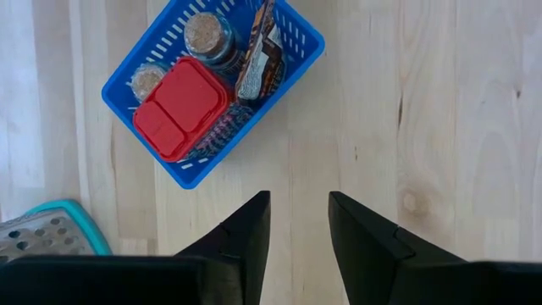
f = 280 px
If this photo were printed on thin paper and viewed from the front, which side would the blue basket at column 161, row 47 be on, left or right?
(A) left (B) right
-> A
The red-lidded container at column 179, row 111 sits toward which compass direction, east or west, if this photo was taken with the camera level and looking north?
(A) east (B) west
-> B
